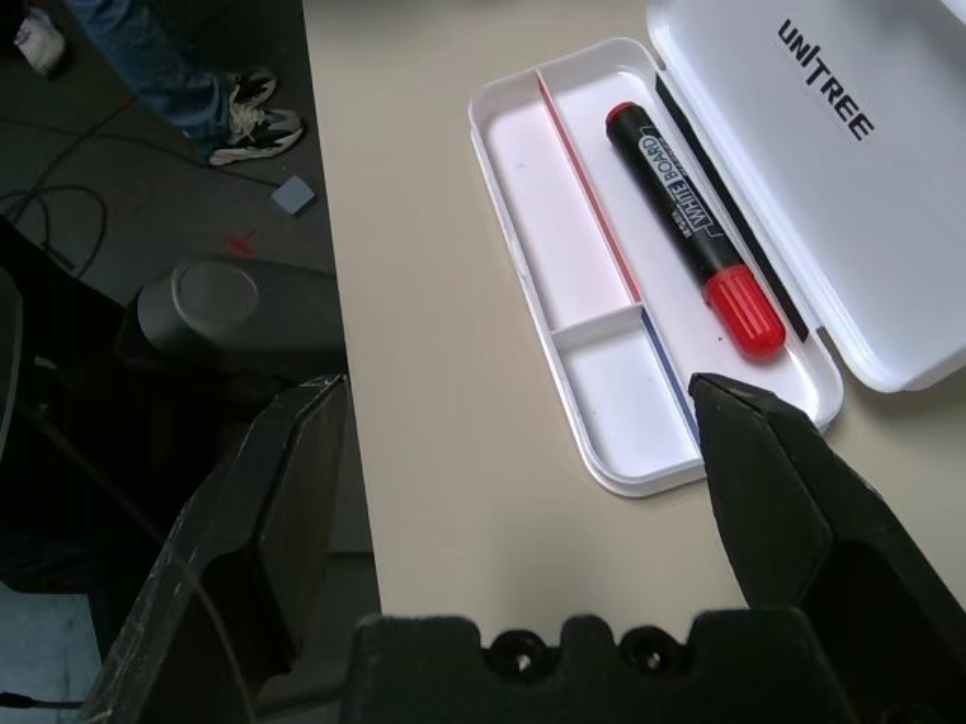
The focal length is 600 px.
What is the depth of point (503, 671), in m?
0.060
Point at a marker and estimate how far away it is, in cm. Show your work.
Pixel: (735, 297)
Endpoints: (675, 242), (714, 219)
Span in pixels = sqrt((714 - 675)^2 + (242 - 219)^2) = 45 px
Real span ≈ 1.6 cm
Depth = focal length * real span / span in pixels = 600 * 1.6 / 45 = 21.3 cm
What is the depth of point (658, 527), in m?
0.194
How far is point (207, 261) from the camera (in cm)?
43.7
